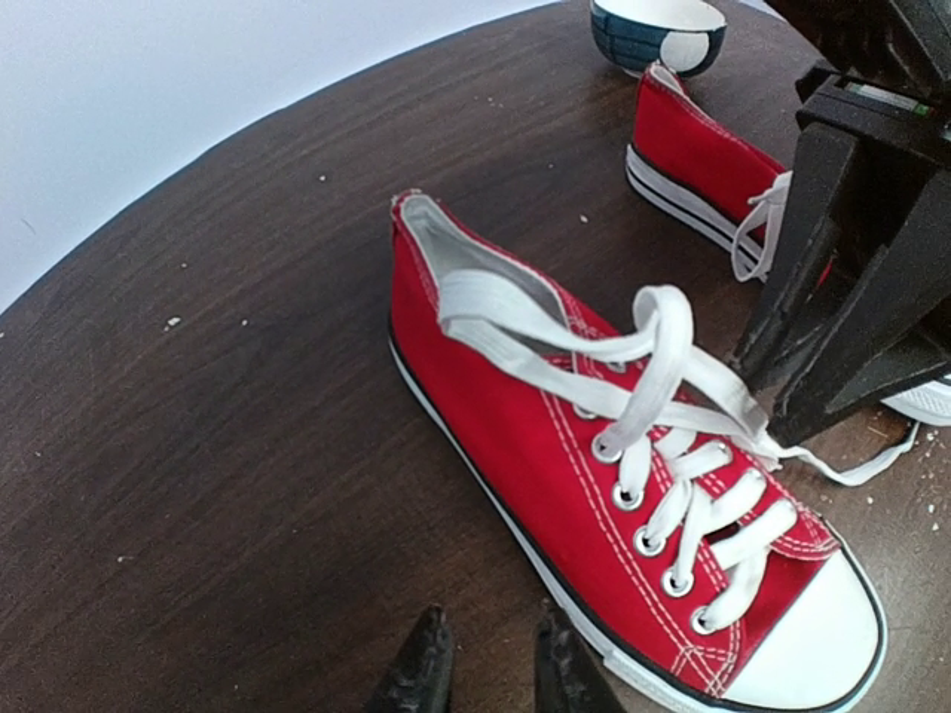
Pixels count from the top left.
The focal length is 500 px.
What left-right shift would put the TCP in line with the shoe at [711, 590] in m? Round it.
Answer:
0.07m right
Depth of the white rubber toe cap at [820, 657] from the viewer in m? Round it.
Answer:
0.12m
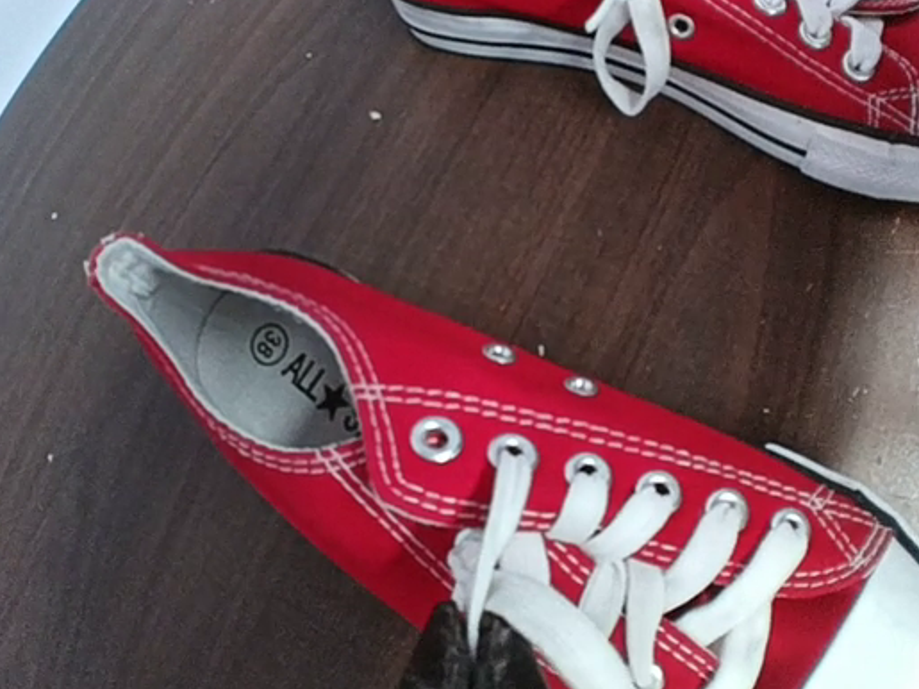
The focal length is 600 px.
What left-right shift would put the TCP in line with the insole at [270, 373] in m? Round it.
Answer:
0.06m left
Depth of the white rubber toe cap at [898, 664] from the viewer in m? Round it.
Answer:
0.10m
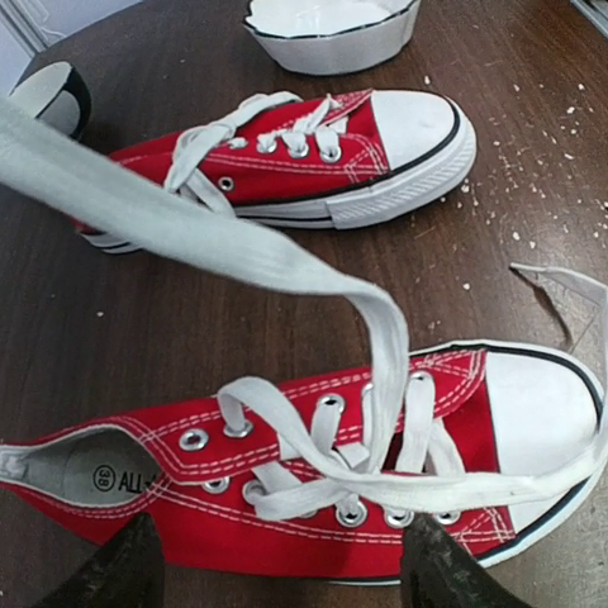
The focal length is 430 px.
What left-right shift would put the TCP in line with the shoe at [355, 158] in m? Round it.
Answer:
0.03m right
Depth of the shoe at [355, 158] from the viewer in m? Round it.
Answer:
0.19m
